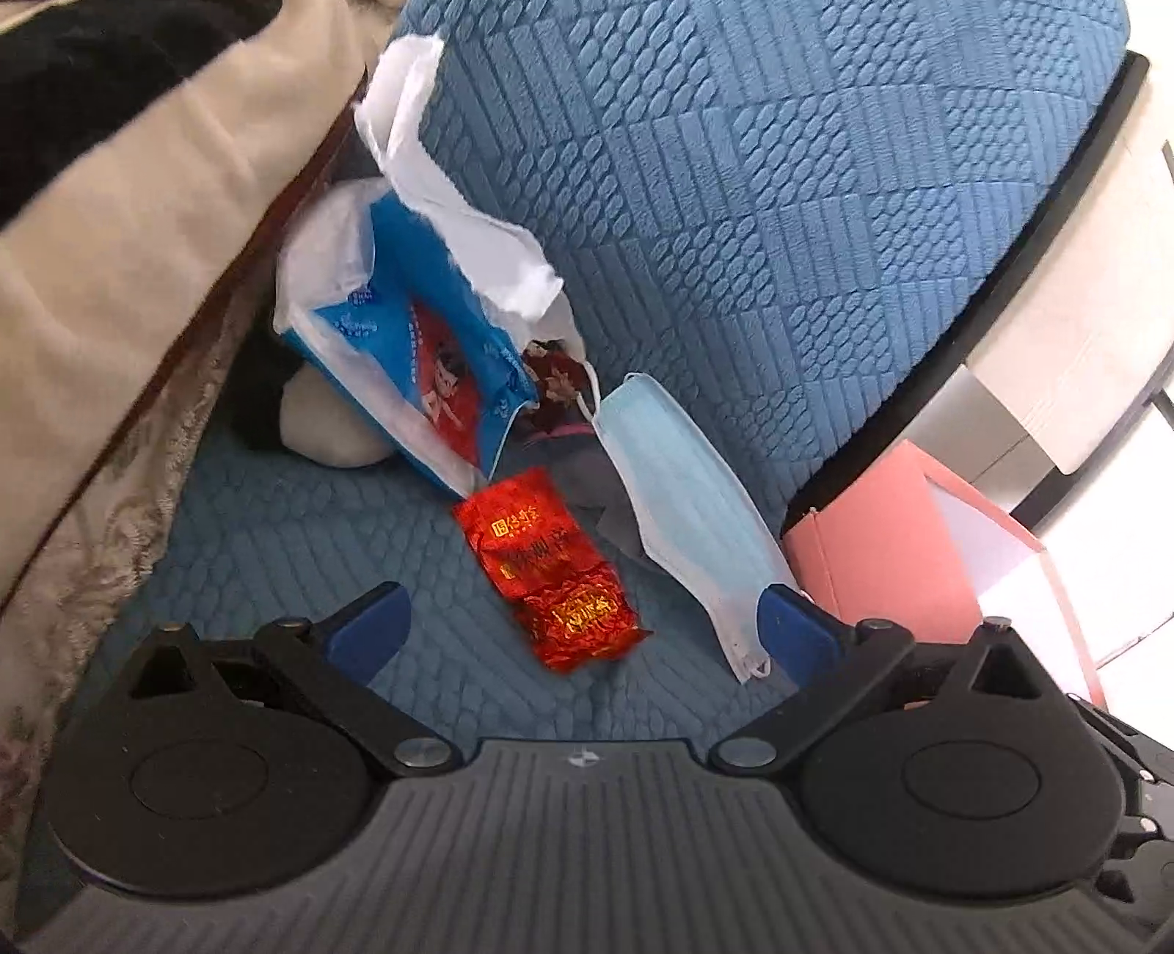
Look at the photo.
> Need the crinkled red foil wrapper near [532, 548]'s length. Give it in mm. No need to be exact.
99 millimetres.
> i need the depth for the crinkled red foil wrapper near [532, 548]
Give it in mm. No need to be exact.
263 millimetres.
